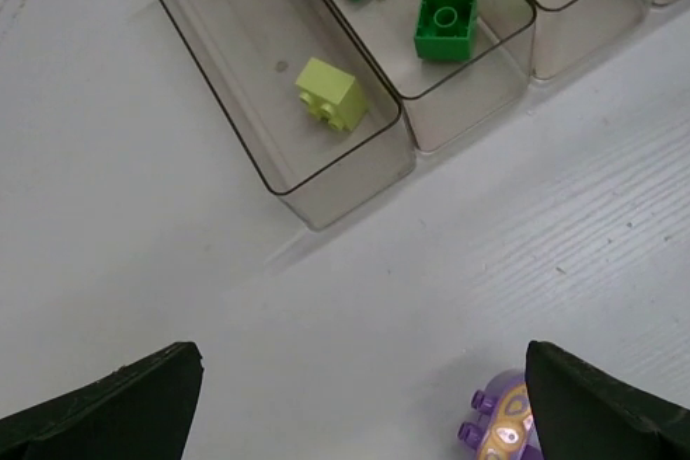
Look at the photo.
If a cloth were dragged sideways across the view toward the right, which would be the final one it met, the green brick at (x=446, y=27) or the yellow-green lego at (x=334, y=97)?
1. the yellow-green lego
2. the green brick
2
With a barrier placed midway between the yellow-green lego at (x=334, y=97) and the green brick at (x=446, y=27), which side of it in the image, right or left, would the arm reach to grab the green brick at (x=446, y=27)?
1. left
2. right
2
